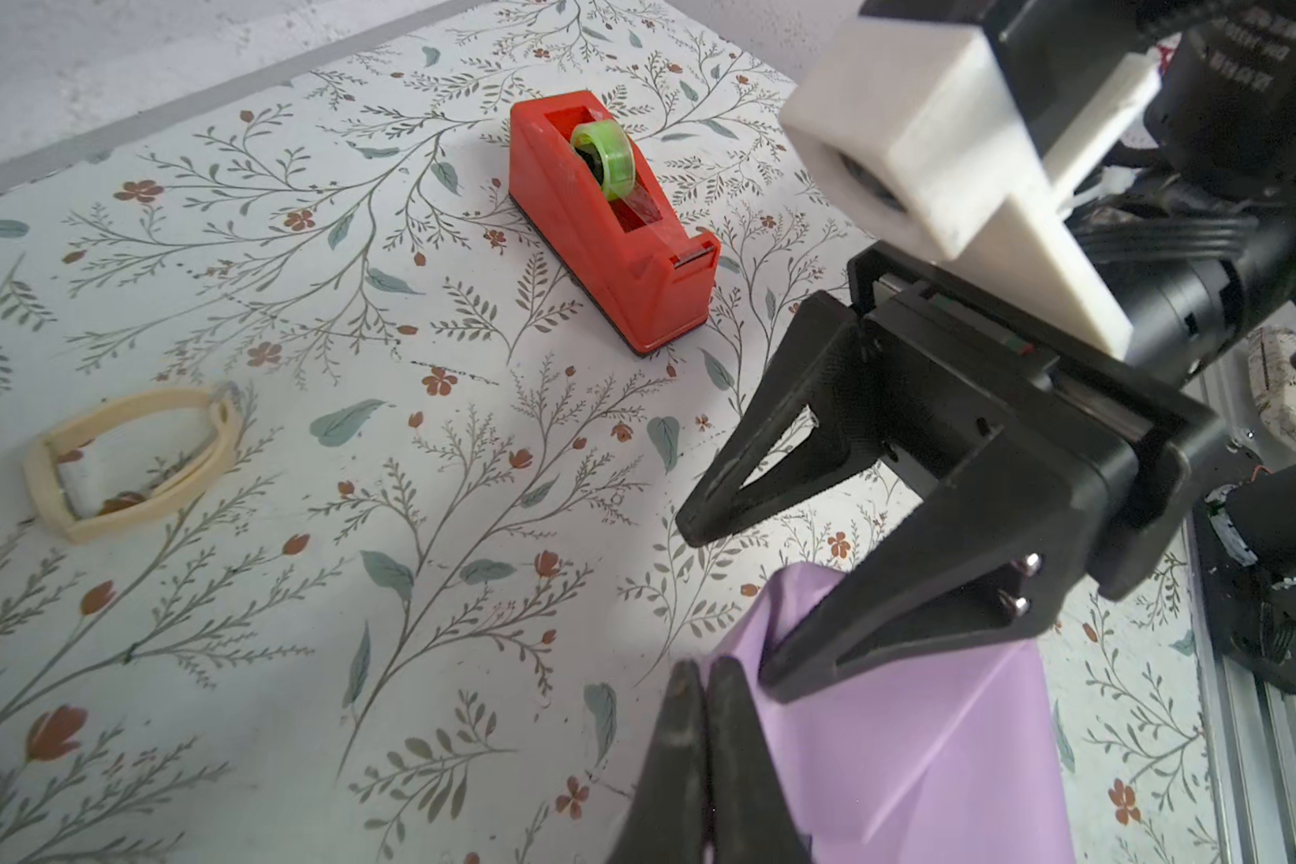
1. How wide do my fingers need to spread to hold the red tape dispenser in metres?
0.076 m
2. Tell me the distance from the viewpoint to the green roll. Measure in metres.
0.305 m
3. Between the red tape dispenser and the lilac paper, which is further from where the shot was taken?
the red tape dispenser
